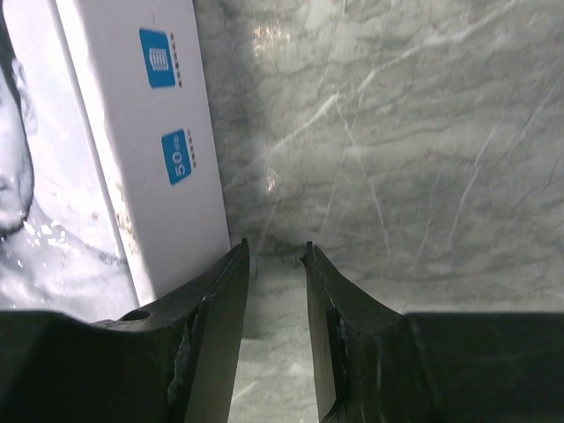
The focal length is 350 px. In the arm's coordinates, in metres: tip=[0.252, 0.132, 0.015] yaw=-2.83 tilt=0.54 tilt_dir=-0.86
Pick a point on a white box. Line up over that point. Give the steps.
White box: at (115, 112)
Going straight down, the gripper lands at: (280, 246)
Gap right in the picture ≈ -0.025 m
Gap up in the picture ≈ 0.064 m
Picture right, in the arm's axes = (cos(yaw), sin(yaw)) = (cos(-2.83), sin(-2.83)) = (-0.952, -0.307)
Picture up, in the arm's axes = (-sin(yaw), cos(yaw)) = (0.307, -0.952)
Move = gap right · picture right + gap up · picture up = -0.025 · (-0.952, -0.307) + 0.064 · (0.307, -0.952) = (0.043, -0.053) m
New position = tip + move = (0.252, 0.132) + (0.043, -0.053) = (0.295, 0.079) m
Length of the move = √(0.043² + (-0.053)²) = 0.068 m
Lined up to begin with (within 0.02 m)? 0.068 ≥ 0.02, so no
